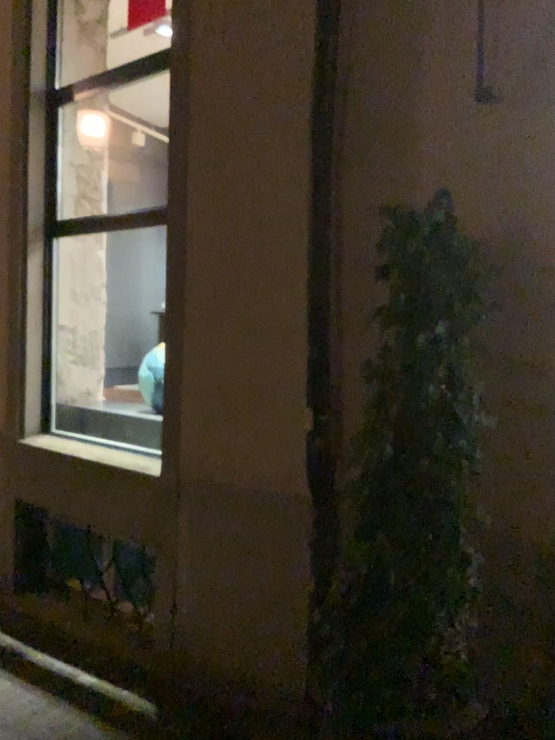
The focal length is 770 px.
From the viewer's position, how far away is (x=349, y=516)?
8.70 feet

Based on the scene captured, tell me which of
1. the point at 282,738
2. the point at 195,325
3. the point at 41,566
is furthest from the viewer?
the point at 41,566

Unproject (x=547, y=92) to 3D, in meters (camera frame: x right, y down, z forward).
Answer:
(0.95, -0.98, 2.71)

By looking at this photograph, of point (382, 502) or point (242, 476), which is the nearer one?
point (382, 502)

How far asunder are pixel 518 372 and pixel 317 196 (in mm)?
1164

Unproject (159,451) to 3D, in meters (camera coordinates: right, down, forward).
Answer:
(-0.60, 0.42, 3.95)

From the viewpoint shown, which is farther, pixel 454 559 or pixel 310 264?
pixel 310 264

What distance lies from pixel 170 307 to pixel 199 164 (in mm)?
720

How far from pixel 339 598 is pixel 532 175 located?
1.64 metres

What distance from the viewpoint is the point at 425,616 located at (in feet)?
8.15

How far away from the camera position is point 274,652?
11.6 feet

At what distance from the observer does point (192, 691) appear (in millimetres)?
3725

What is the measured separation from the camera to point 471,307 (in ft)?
8.37

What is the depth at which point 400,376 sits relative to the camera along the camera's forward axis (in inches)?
102

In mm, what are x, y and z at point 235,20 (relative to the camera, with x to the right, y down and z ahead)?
(-199, -1643, 3610)

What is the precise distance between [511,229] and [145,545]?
246cm

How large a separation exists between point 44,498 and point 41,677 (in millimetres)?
1132

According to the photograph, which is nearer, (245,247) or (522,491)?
(522,491)

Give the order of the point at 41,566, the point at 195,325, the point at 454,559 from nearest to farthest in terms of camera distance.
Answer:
the point at 454,559
the point at 195,325
the point at 41,566

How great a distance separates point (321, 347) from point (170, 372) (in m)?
0.87

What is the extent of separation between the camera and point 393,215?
8.60 feet

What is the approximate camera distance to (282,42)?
3426 millimetres

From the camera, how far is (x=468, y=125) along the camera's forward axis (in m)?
2.90
